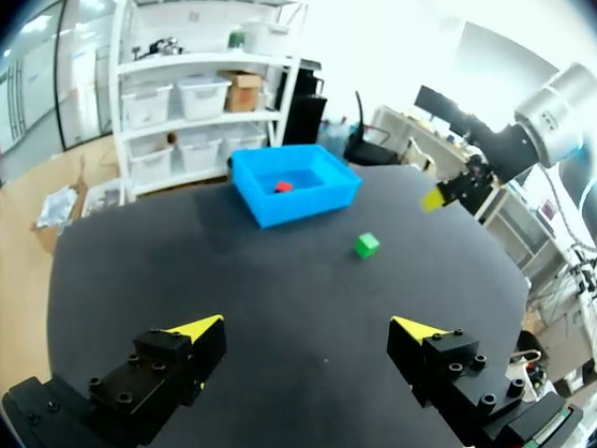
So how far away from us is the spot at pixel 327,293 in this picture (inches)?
12.9 in

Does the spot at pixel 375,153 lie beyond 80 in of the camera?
No

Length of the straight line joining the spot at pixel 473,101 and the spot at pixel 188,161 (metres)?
3.537 m

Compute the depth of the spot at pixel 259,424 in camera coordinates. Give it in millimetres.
174 mm

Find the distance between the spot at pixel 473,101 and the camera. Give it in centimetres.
212.3 cm

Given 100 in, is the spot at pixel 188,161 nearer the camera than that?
Yes

